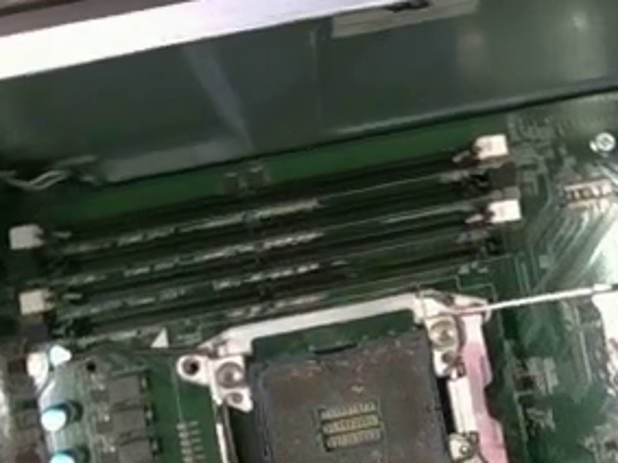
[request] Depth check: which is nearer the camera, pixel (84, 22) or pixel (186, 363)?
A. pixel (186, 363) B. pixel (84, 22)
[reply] B. pixel (84, 22)
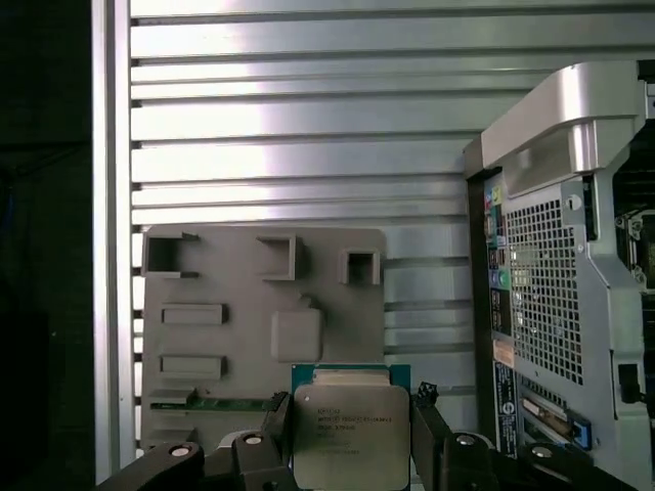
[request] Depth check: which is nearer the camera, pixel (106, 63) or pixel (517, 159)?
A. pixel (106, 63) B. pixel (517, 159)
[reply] B. pixel (517, 159)
